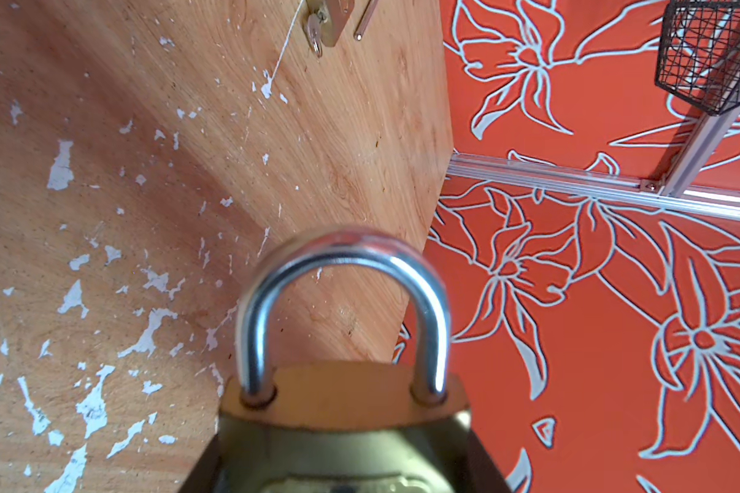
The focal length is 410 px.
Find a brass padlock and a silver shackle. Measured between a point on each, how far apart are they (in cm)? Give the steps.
Brass padlock: pixel (343, 438), depth ~ 7.1 cm
Silver shackle: pixel (339, 246), depth ~ 6.8 cm
Gap across the image ~ 3.1 cm
Depth gap = 7.1 - 6.8 = 0.3 cm
Straight-line distance = sqrt(gap across the image**2 + depth gap**2) = sqrt(3.1**2 + 0.3**2) = 3.1 cm
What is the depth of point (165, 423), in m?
0.246
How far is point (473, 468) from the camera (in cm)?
8.0
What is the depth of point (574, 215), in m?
0.811
